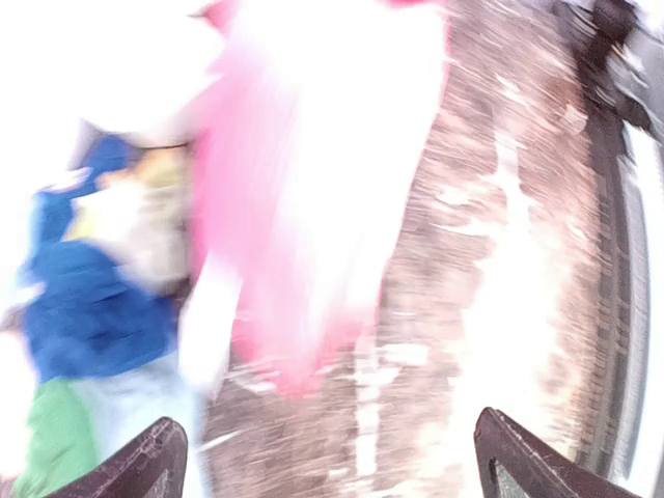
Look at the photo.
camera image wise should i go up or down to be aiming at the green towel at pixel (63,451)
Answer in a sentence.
For the fingers to point right at the green towel at pixel (63,451), the wrist-cam view says move down.

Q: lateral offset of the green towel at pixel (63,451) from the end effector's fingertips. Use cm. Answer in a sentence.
The lateral offset of the green towel at pixel (63,451) from the gripper fingertips is 26.8 cm to the left.

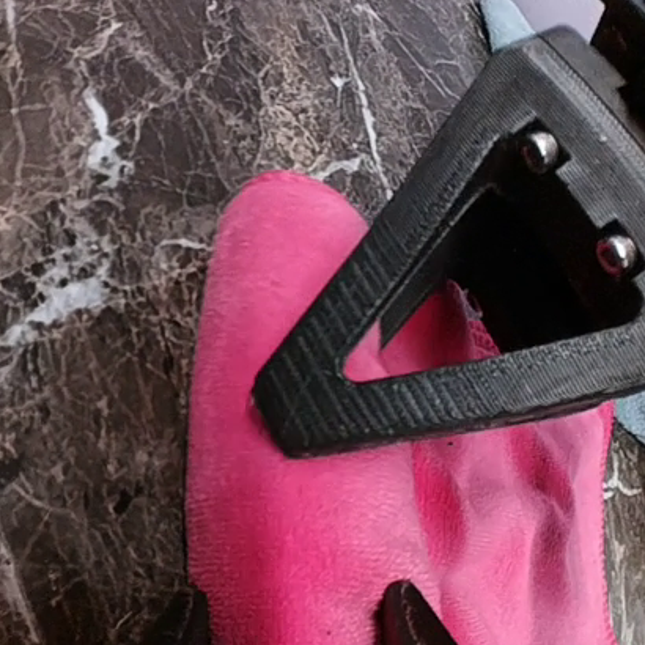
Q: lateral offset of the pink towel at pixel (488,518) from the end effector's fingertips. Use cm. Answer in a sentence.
The lateral offset of the pink towel at pixel (488,518) from the gripper fingertips is 5.7 cm to the right.

